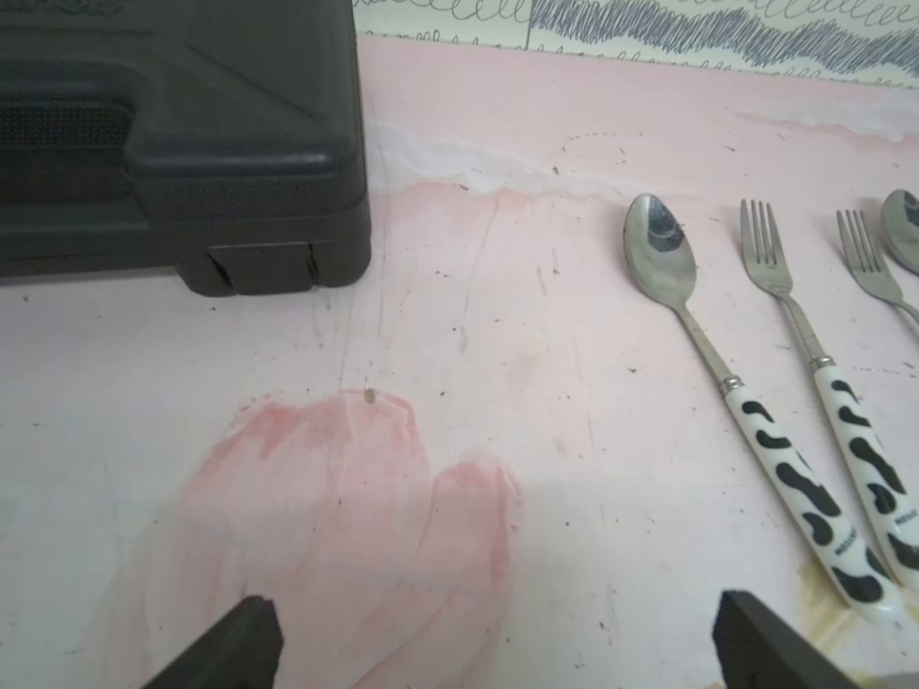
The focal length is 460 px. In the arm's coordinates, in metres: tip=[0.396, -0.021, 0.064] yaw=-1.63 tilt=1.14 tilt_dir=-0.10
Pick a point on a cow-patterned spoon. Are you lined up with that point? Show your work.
Cow-patterned spoon: pixel (658, 253)
Where the gripper would land if lowered vertically: (483, 659)
Error right in the picture ≈ 0.079 m
Error up in the picture ≈ 0.155 m
Picture right, in the arm's axes = (cos(yaw), sin(yaw)) = (cos(-1.63), sin(-1.63)) = (-0.059, -0.998)
Picture up, in the arm's axes = (-sin(yaw), cos(yaw)) = (0.998, -0.059)
Move = error right · picture right + error up · picture up = 0.079 · (-0.059, -0.998) + 0.155 · (0.998, -0.059) = (0.150, -0.088) m
Target = tip + move = (0.396, -0.021) + (0.150, -0.088) = (0.546, -0.109) m
Length of the move = √(0.150² + (-0.088)²) = 0.174 m
Lined up (within 0.02 m)? 0.174 ≥ 0.02, so no
